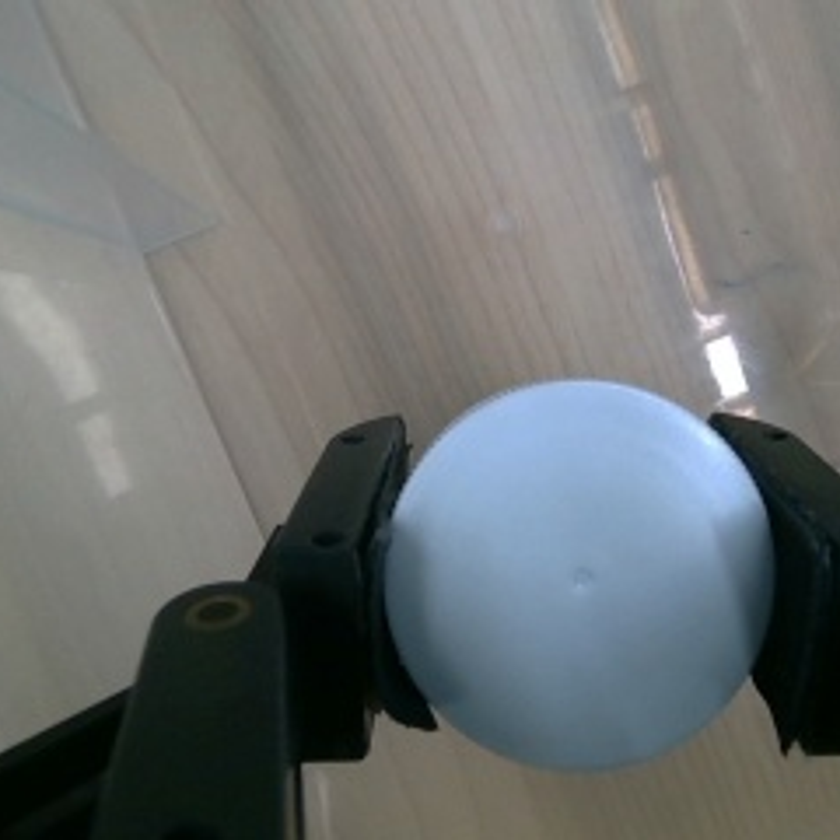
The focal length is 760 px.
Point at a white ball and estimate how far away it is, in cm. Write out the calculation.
Position in the image: (579, 565)
Endpoints: (386, 575), (771, 575)
Size in the image = 771 − 386 = 385 px
True size ≈ 4.0 cm
Distance = focal length × true size / size in the image = 760 × 4.0 / 385 = 7.9 cm
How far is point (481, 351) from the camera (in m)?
0.16
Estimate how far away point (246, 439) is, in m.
0.15
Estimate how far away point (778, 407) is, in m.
0.16
